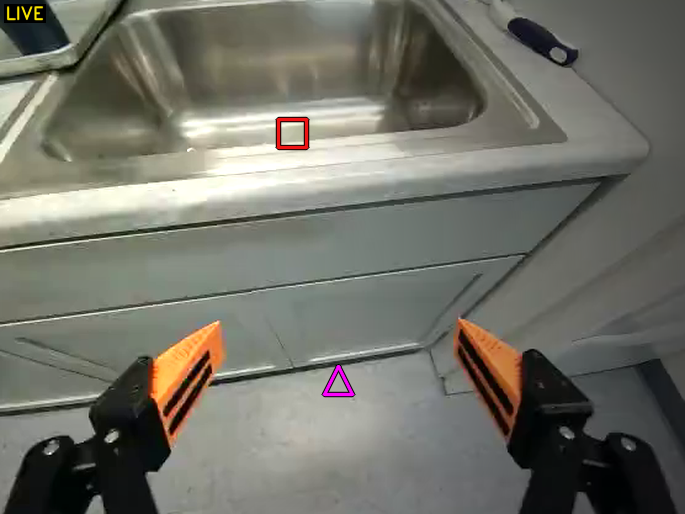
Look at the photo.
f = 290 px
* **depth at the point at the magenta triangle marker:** 0.990 m
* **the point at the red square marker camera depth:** 0.647 m
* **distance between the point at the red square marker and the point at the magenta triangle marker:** 0.772 m
